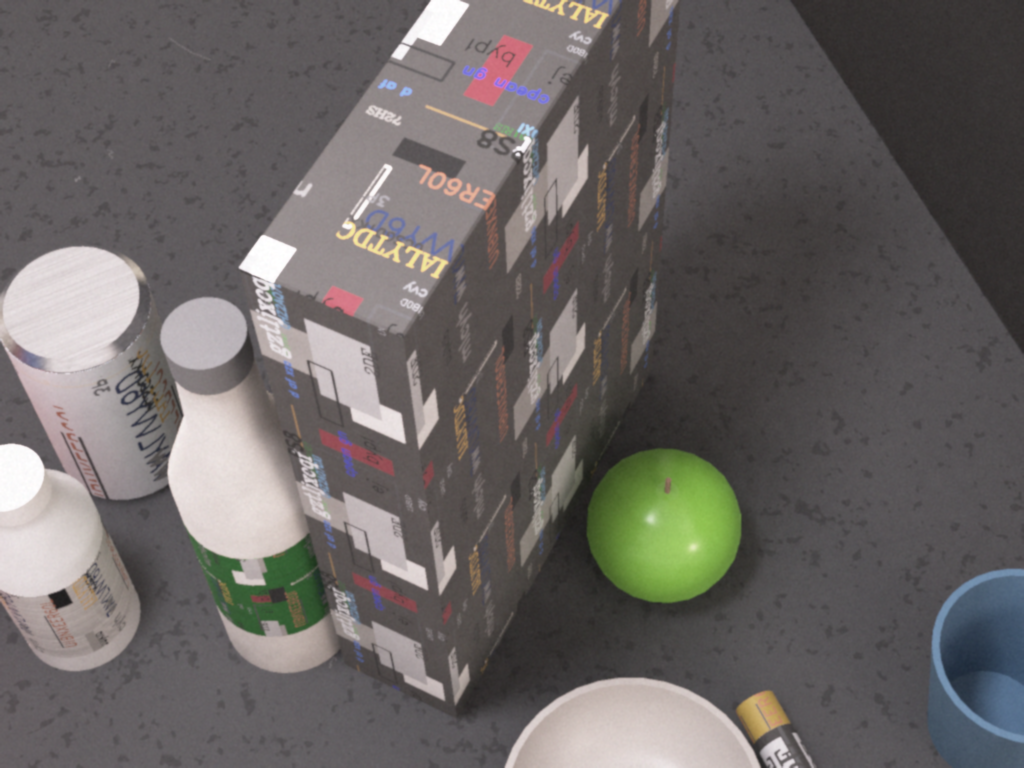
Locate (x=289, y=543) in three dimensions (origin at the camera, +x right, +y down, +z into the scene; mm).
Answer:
(-87, 63, 701)

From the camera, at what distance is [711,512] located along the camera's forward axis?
0.771m

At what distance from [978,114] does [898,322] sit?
22.5 centimetres

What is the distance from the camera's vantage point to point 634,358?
831 millimetres

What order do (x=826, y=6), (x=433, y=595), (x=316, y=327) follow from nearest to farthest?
(x=316, y=327), (x=433, y=595), (x=826, y=6)

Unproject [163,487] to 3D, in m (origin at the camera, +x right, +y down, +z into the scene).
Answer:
(-0.165, 0.049, 0.845)

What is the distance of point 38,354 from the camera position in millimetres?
746

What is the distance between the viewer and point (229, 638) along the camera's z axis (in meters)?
0.808

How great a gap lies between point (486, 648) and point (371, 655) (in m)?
0.051

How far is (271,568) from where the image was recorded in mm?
710

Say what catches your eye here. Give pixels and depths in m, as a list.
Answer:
- box [467, 316]: 0.573 m

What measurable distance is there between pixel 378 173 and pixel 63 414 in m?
0.281

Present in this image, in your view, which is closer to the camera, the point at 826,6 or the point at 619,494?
the point at 619,494

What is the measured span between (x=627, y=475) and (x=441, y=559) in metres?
0.146

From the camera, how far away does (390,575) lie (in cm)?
68.4

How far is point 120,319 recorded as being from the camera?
75.4cm

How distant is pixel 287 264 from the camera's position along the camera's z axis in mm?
539

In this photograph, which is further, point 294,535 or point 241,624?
point 241,624
